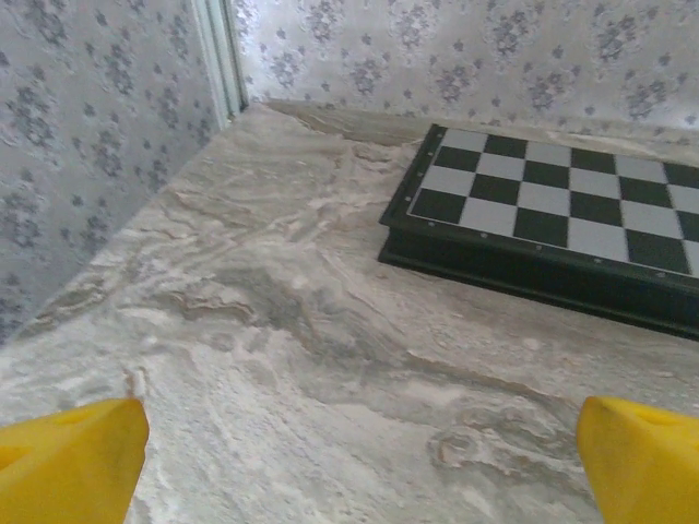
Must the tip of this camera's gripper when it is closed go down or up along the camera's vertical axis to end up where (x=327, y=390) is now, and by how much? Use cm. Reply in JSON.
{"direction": "down", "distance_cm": 4.6}

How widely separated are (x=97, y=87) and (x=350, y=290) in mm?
319

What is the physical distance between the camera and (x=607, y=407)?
0.083 meters

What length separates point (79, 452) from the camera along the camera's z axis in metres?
0.073

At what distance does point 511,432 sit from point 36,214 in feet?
1.346

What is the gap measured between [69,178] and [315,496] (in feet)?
1.176

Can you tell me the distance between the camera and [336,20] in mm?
539

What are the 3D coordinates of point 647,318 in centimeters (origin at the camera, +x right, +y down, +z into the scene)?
(20.8, 4.0, 30.2)

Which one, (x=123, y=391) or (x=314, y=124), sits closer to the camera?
(x=123, y=391)

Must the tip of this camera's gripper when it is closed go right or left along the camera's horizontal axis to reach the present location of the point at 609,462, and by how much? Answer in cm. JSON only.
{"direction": "right", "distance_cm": 4.9}

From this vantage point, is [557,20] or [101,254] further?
[557,20]

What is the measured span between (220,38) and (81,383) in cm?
47.8

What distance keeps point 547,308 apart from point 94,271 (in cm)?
36.1

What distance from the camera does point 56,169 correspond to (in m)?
0.379

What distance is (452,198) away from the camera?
35.3cm

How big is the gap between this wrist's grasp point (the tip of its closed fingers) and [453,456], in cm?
17.3

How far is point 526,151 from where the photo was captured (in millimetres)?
408

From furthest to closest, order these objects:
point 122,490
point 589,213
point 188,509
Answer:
point 589,213 > point 188,509 > point 122,490

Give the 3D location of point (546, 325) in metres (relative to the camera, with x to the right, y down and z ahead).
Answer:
(0.138, 0.045, 0.307)

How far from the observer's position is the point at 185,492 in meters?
0.226

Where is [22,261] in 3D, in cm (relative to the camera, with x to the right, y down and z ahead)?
(-28.3, -0.1, 36.0)

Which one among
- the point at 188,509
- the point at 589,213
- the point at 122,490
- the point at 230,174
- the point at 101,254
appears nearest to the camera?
the point at 122,490

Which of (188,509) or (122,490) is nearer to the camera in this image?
(122,490)

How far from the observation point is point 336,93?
60.3 centimetres

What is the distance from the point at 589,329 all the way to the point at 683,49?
38.4 cm

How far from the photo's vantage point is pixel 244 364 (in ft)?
0.935

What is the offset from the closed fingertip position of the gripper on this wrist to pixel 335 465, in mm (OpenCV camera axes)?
(-12, 78, 144)
